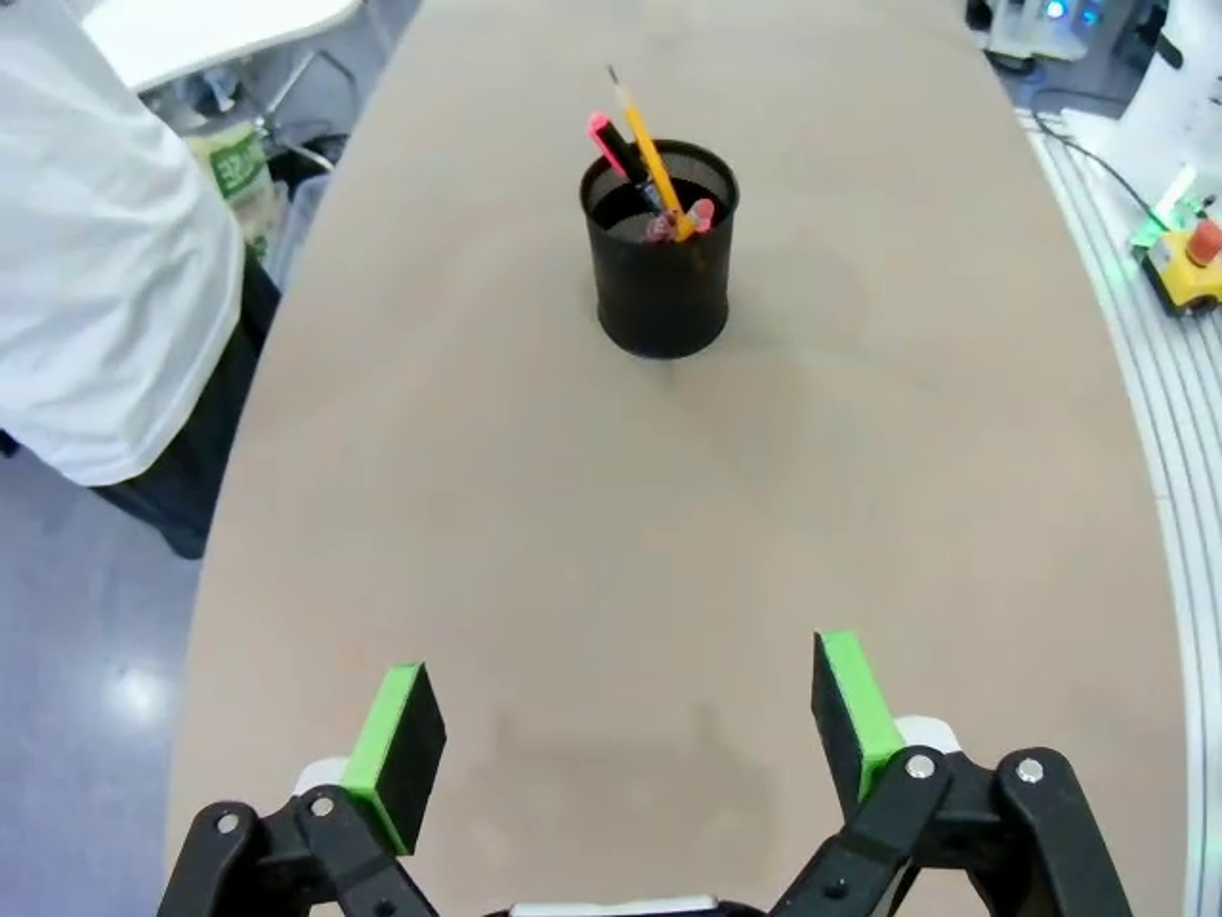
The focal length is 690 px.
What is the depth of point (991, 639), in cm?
32.8
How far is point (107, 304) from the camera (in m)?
0.45
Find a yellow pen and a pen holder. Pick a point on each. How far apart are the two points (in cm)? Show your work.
Yellow pen: at (684, 228), depth: about 31.1 cm
Pen holder: at (663, 306), depth: about 36.7 cm
Gap in the image plane: about 2.6 cm
Depth gap = 36.7 - 31.1 = 5.6 cm
Total distance = sqrt(gap in the image plane^2 + depth gap^2) = sqrt(2.6^2 + 5.6^2) = 6.2 cm
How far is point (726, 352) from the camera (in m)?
0.41
